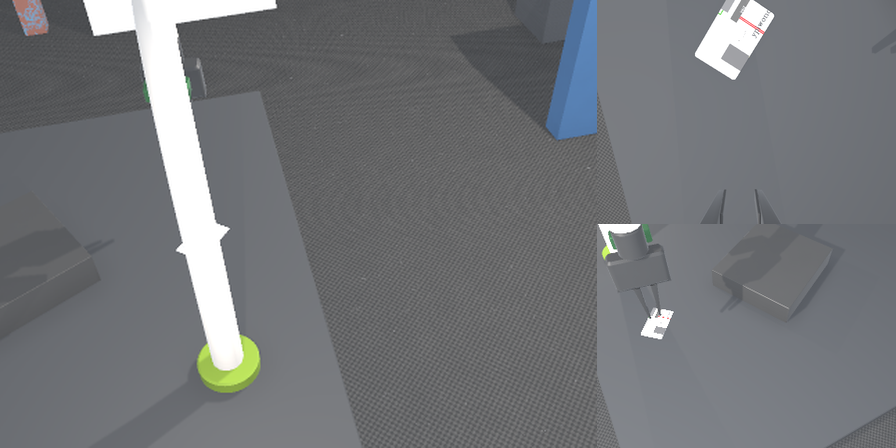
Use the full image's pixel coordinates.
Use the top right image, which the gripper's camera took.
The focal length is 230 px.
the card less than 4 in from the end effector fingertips nope
